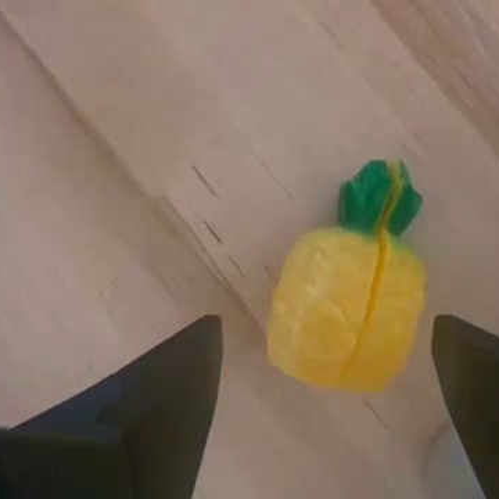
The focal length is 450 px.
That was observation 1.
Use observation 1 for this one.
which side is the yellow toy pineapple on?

right

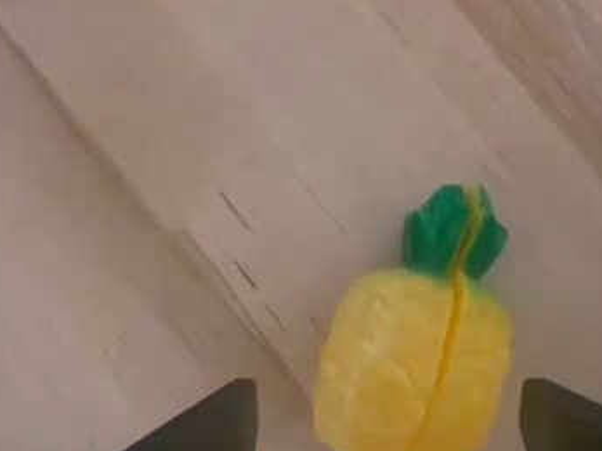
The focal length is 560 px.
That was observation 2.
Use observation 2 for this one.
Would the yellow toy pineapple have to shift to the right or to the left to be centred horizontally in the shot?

left

